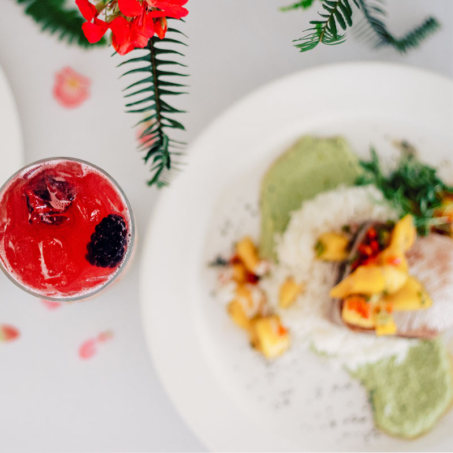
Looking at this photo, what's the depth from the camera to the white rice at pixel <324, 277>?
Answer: 44.3 cm
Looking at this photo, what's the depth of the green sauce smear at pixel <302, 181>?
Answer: 44.5 cm
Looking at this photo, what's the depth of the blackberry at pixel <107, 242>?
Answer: 32.9 cm
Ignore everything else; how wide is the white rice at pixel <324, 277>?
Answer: 10.4 cm
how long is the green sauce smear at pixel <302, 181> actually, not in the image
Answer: 9.9 cm
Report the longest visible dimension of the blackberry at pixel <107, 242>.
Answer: 2.9 cm
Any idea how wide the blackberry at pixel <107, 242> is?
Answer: 1.9 cm
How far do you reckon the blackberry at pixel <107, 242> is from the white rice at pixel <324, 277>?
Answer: 17.5 cm
